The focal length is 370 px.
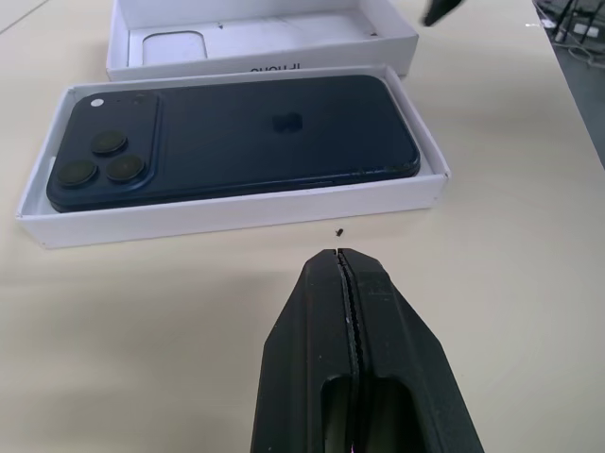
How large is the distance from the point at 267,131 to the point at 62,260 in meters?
0.103

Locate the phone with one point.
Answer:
(237,137)

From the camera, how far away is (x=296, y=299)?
7.7 cm

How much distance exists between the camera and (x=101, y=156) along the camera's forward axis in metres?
0.159

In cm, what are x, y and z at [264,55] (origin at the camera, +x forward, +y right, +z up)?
(21.5, -2.2, 10.0)

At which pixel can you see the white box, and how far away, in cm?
[247,212], 15.2 cm

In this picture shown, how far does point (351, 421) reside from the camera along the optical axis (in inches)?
2.43

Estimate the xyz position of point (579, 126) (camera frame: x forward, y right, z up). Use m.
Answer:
(0.211, 0.159, 0.058)

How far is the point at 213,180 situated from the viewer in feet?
0.504

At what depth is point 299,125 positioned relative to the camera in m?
0.179

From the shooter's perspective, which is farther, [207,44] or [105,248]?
[207,44]

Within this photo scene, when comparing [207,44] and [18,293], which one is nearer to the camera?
[18,293]

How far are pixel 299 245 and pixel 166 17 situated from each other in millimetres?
223

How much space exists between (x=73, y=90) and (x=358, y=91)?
0.150 m

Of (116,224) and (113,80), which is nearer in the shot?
(116,224)

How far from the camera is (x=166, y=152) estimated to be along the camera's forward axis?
6.44 inches

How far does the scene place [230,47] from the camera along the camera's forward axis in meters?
0.259

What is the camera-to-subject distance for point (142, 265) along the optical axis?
14.9cm
